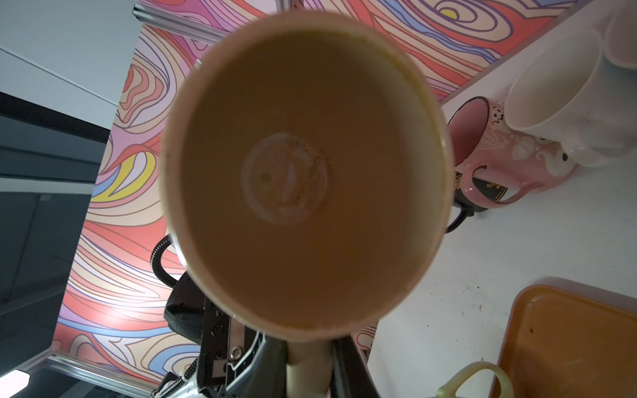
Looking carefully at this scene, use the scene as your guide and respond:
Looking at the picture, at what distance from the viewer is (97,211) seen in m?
0.69

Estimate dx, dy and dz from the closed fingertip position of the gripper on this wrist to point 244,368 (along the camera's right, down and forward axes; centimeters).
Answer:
(-4.1, 5.0, 4.6)

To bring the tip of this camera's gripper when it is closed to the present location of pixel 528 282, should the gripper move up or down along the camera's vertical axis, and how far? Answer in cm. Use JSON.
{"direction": "down", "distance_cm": 4.5}

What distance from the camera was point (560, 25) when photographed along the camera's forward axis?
329 mm

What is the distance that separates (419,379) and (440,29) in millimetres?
637

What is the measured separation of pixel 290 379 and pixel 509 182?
1.076 feet

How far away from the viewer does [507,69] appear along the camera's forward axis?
0.41 metres

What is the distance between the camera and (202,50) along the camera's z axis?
0.69 metres

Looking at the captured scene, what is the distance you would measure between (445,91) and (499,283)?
51.0 centimetres

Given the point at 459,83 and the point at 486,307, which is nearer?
the point at 486,307

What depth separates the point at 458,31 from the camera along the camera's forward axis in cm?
44.4

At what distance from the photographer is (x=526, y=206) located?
0.30 metres

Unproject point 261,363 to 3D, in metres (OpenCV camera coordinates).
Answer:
(-0.013, 0.044, 0.063)

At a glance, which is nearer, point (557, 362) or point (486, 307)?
point (557, 362)

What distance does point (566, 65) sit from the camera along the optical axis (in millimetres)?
209

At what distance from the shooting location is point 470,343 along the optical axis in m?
0.33

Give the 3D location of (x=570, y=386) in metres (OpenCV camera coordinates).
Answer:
(0.248, 0.165, 0.210)

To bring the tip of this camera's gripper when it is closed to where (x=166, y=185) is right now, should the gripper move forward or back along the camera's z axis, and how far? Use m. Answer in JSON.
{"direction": "back", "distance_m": 0.040}

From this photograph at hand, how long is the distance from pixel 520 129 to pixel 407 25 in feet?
1.23

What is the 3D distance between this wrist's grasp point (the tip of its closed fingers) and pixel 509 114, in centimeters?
29.6

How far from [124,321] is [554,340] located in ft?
3.17

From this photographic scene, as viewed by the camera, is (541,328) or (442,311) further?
(442,311)

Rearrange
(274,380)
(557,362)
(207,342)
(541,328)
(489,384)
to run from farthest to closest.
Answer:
(489,384)
(541,328)
(557,362)
(207,342)
(274,380)

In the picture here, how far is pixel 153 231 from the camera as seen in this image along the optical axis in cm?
68.7

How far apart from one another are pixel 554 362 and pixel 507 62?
0.45m

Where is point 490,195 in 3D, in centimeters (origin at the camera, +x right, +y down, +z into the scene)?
(21.7, -0.3, 26.5)

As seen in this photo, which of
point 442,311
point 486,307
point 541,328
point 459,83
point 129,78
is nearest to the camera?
point 541,328
